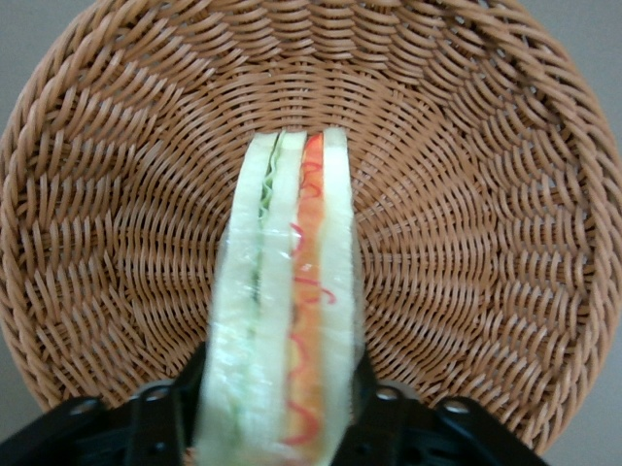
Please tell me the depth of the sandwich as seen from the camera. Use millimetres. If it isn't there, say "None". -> 128 millimeters
